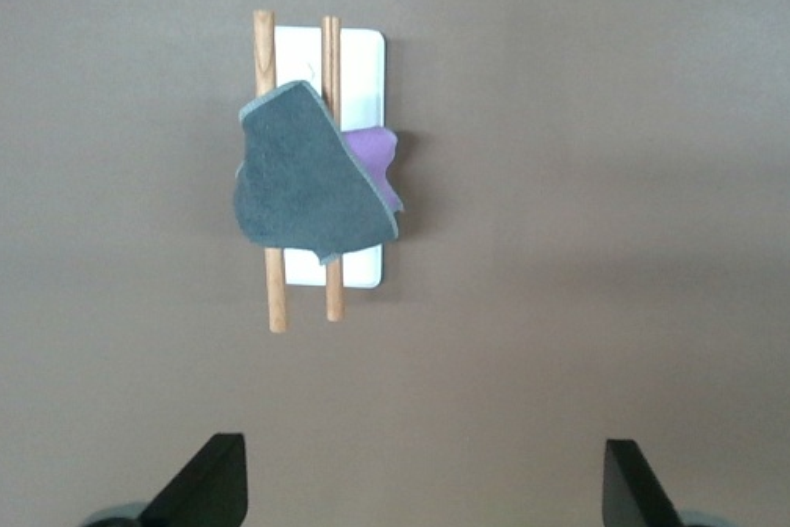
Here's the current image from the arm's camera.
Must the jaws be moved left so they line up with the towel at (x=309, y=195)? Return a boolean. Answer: True
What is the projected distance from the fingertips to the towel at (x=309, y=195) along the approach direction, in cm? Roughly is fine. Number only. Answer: 29
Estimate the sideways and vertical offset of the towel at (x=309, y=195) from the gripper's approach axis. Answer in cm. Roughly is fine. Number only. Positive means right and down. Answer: -11, -7
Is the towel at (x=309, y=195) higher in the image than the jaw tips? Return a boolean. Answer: True
